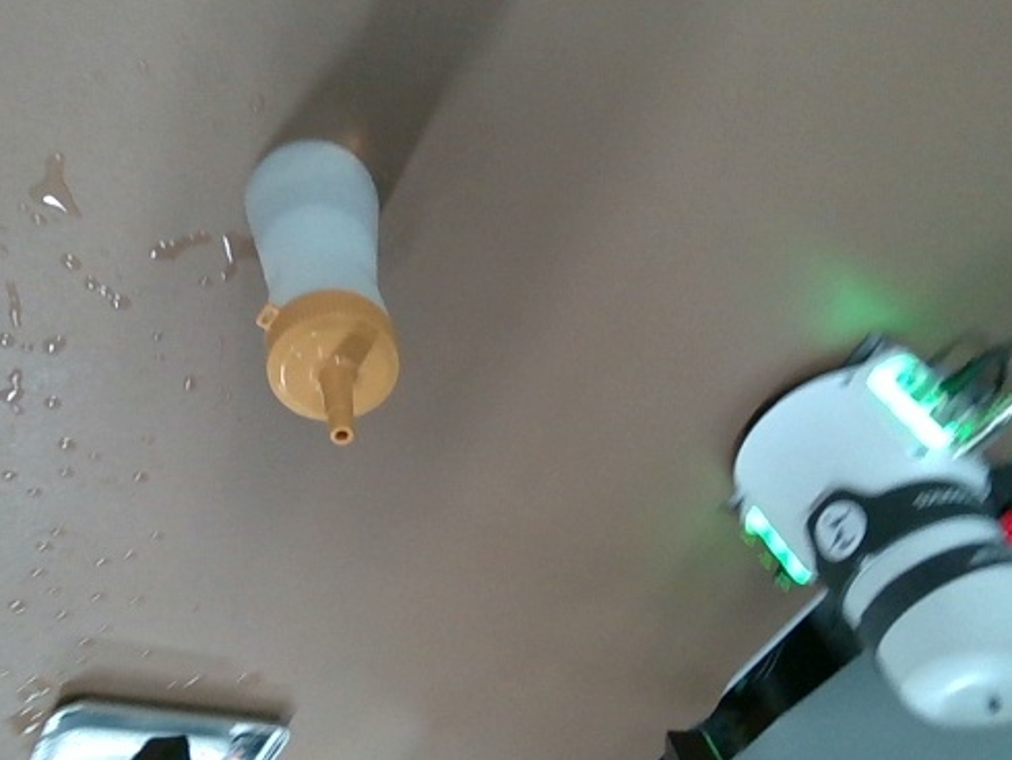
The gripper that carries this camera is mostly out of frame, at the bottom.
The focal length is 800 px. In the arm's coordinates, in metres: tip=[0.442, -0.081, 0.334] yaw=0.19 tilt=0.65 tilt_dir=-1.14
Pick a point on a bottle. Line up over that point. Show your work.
Bottle: at (323, 283)
Where the gripper would land: (336, 124)
Gap right in the picture ≈ -0.015 m
Gap up in the picture ≈ -0.013 m
Picture right, in the arm's axes = (cos(yaw), sin(yaw)) = (cos(0.19), sin(0.19)) = (0.982, 0.189)
Picture up, in the arm's axes = (-sin(yaw), cos(yaw)) = (-0.189, 0.982)
Move = gap right * picture right + gap up * picture up = -0.015 * (0.982, 0.189) + (-0.013) * (-0.189, 0.982) = (-0.012, -0.016) m
Goal = tip + move = (0.442, -0.081) + (-0.012, -0.016) = (0.430, -0.097) m
Distance to move = sqrt((-0.012)^2 + (-0.016)^2) = 0.02000 m
Already lined up (within 0.02 m)? 0.02000 >= 0.02, so no
